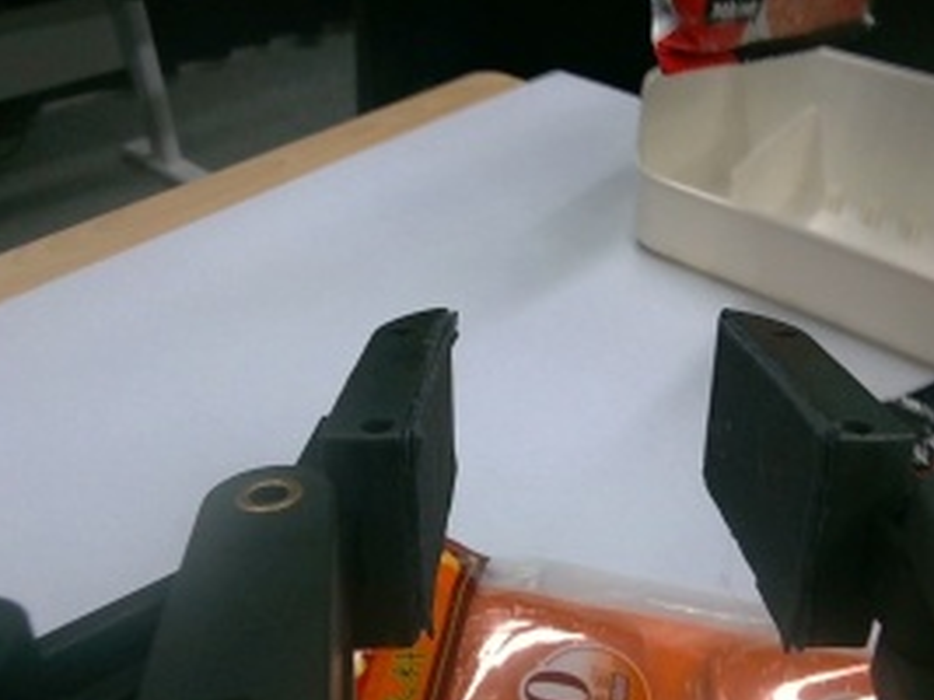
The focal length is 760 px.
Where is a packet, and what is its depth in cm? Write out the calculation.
Pixel: (722, 22)
Endpoints: (655, 28), (869, 28)
Size in the image = 869 - 655 = 214 px
Actual size ≈ 10.0 cm
Depth = focal length * actual size / size in the image = 760 * 10.0 / 214 = 35.5 cm
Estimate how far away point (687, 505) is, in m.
0.303
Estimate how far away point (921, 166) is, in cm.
44.6
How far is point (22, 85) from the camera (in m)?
1.502
